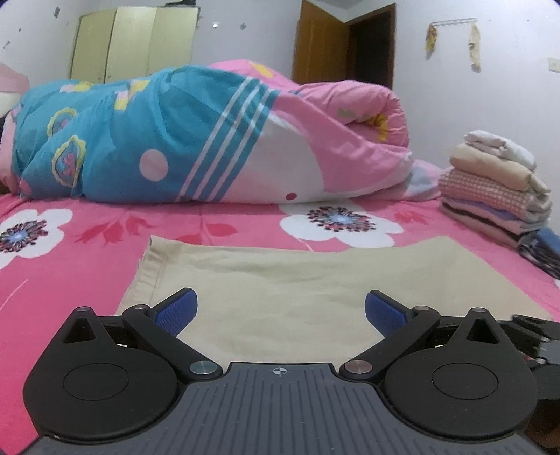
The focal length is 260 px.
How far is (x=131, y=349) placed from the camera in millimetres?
60

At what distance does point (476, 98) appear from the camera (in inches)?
46.57

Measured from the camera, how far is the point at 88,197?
17.45 inches

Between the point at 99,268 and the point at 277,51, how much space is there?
2730mm

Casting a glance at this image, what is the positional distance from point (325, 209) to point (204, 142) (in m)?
0.280

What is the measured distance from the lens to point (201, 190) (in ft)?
1.505

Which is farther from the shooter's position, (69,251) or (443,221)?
(443,221)

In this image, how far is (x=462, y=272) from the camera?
277 millimetres

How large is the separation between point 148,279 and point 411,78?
7.575 feet

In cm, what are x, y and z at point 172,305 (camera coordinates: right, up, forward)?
(-4.9, -3.5, 10.8)

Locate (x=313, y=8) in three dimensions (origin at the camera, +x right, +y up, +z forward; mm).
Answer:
(332, 2230, 1921)

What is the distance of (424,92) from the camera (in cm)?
160.6

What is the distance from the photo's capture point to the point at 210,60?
2.102 metres

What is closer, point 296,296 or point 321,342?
point 321,342

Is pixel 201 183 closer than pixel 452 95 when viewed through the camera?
Yes

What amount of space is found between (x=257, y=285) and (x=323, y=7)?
126.00 inches

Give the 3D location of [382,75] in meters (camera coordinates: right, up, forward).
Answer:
(0.964, 1.461, 2.047)

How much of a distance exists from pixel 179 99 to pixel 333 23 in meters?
2.744

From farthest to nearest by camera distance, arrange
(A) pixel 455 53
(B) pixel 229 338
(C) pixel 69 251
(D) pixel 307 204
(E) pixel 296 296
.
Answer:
(A) pixel 455 53 > (D) pixel 307 204 > (C) pixel 69 251 > (E) pixel 296 296 > (B) pixel 229 338

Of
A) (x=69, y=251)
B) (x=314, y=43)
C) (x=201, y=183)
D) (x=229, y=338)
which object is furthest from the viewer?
(x=314, y=43)

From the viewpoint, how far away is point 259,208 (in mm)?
508

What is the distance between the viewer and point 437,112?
1.533m

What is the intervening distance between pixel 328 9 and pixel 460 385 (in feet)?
10.914
